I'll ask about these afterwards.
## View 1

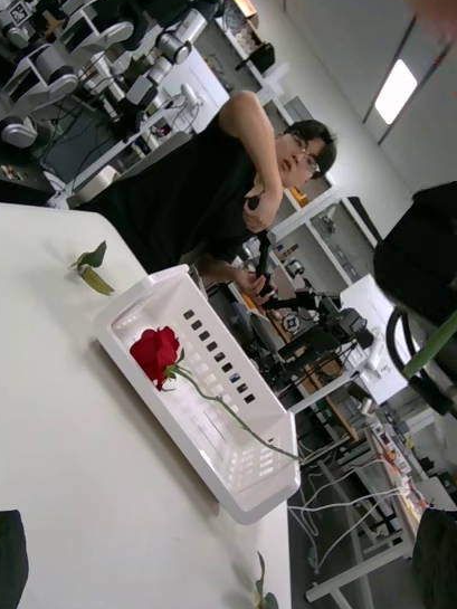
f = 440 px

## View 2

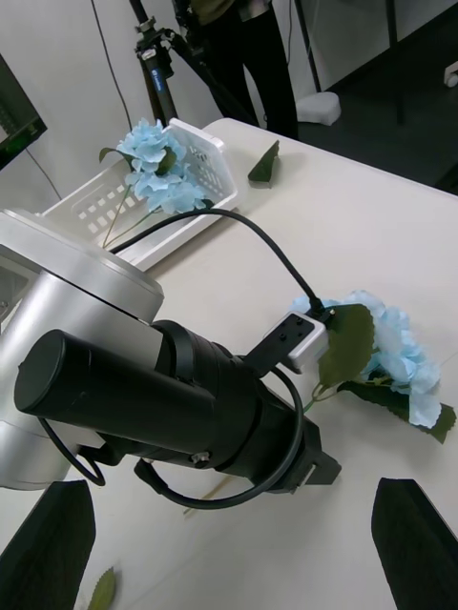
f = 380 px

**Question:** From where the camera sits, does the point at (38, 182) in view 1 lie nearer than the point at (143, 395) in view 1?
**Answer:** No

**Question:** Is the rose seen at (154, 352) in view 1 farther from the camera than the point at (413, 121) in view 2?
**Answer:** No

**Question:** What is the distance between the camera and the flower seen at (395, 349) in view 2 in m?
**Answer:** 0.31 m

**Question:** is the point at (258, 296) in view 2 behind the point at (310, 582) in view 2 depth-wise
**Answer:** Yes

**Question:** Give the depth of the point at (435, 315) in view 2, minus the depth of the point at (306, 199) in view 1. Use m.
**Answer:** -5.26 m

